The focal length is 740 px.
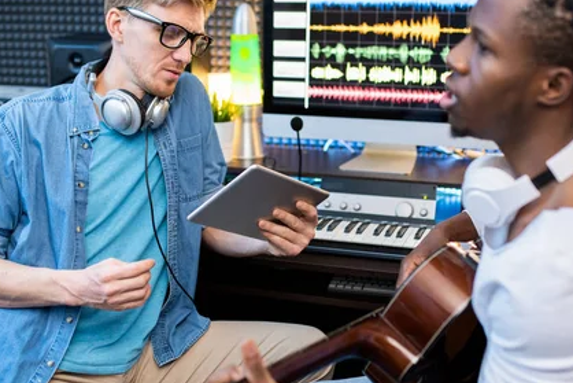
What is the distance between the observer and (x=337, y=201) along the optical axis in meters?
2.04

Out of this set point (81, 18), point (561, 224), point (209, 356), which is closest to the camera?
point (561, 224)

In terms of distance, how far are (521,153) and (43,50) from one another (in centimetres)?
252

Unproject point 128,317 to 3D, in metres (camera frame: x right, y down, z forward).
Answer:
(-0.35, 0.28, 1.65)

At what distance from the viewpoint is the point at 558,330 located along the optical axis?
86 cm

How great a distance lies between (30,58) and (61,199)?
1726 mm

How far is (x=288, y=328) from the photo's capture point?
1.84 m

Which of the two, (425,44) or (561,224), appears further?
(425,44)

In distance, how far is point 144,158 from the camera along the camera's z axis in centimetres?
171

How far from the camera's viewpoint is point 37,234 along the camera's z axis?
1594 mm

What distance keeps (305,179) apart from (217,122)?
35cm

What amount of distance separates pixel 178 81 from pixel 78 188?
0.41 meters

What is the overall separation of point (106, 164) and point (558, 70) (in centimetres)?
106

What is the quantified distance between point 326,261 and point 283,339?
0.72ft

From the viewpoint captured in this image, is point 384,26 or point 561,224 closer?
point 561,224

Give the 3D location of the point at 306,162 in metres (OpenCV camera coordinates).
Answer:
(0.06, -0.09, 2.27)

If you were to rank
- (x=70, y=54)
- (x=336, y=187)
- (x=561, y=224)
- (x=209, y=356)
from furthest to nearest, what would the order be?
(x=70, y=54) > (x=336, y=187) > (x=209, y=356) > (x=561, y=224)

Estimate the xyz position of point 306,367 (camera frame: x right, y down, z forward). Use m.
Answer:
(0.03, 0.26, 1.11)

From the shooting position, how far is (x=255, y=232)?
1.65m

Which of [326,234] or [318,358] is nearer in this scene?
[318,358]

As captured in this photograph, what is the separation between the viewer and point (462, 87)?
99 centimetres

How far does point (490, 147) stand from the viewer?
6.90 ft

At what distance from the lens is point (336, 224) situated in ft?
6.42
